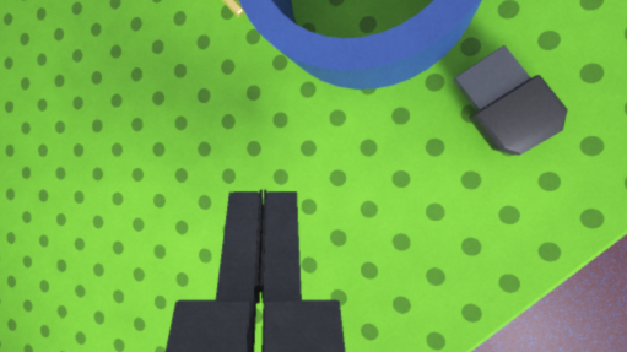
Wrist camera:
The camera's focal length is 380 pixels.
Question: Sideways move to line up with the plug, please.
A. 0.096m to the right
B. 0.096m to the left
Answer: A

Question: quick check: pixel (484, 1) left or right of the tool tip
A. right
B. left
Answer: A

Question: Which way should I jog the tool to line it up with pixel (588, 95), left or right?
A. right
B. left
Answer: A

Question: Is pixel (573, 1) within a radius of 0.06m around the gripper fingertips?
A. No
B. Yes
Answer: A

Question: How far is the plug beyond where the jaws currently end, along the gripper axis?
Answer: 0.022m

